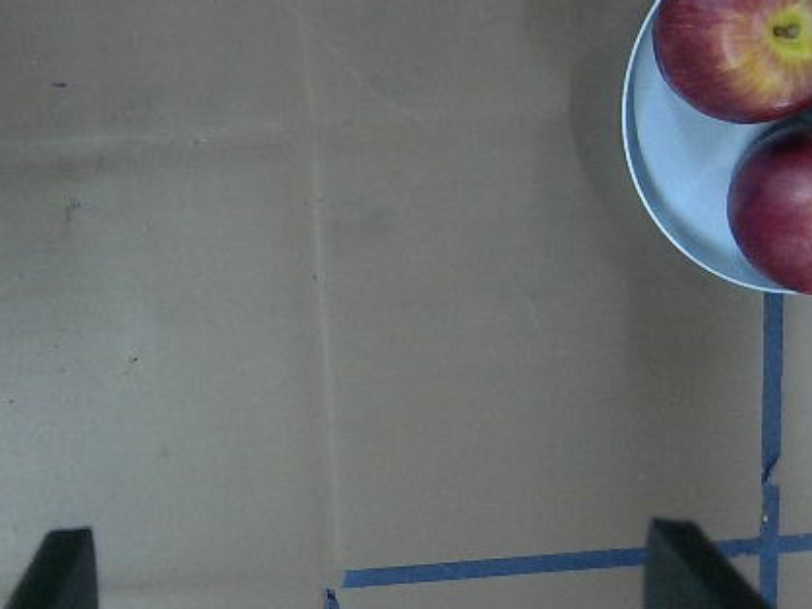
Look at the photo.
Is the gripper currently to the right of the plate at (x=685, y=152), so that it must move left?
no
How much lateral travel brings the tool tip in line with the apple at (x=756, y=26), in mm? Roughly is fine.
The lateral move that lines the hand up with the apple at (x=756, y=26) is 177 millimeters right.
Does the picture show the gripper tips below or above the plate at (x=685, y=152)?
In the picture, the gripper tips are below the plate at (x=685, y=152).
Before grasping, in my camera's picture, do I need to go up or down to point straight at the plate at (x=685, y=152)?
For the fingers to point right at the plate at (x=685, y=152), the wrist-cam view says move up.
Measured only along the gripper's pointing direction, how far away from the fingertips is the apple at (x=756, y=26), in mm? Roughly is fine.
To be level with the apple at (x=756, y=26), the gripper must still advance 222 millimeters.
